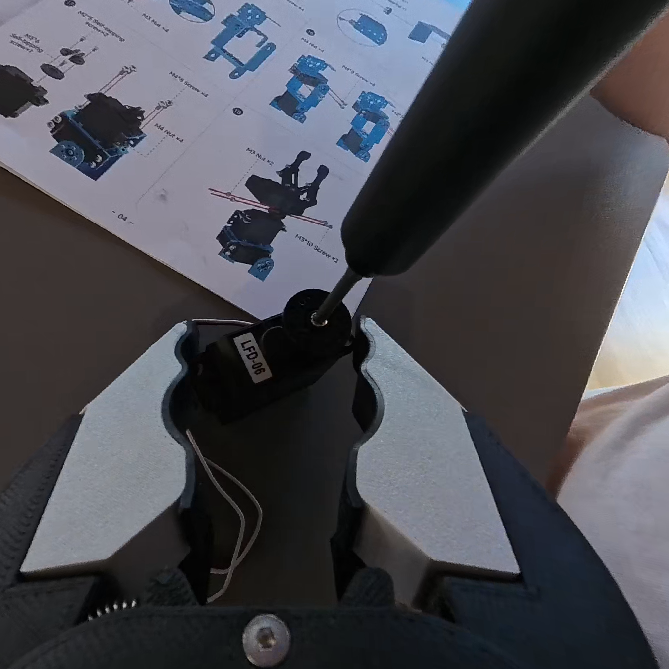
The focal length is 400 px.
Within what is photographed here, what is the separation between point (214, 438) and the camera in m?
0.139

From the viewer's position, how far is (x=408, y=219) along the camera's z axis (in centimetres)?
7.2

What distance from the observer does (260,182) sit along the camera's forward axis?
0.192 metres

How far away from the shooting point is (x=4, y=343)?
12.6cm

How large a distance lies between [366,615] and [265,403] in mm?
93

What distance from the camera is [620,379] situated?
1764 millimetres

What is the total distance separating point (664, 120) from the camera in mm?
238

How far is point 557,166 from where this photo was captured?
275 mm

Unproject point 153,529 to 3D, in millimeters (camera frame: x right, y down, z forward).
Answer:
(-31, 33, 62)

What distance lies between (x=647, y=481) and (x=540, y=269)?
0.360 ft

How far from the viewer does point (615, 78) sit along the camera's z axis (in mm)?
226

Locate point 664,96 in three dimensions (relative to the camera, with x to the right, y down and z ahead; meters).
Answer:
(0.149, -0.110, 0.221)

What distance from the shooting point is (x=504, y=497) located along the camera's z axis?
2.98 inches

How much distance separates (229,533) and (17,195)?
15.6 centimetres

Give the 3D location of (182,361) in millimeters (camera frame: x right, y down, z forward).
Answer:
(-43, 8, 105)

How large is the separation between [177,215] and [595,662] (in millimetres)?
181

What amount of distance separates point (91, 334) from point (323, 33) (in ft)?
0.742
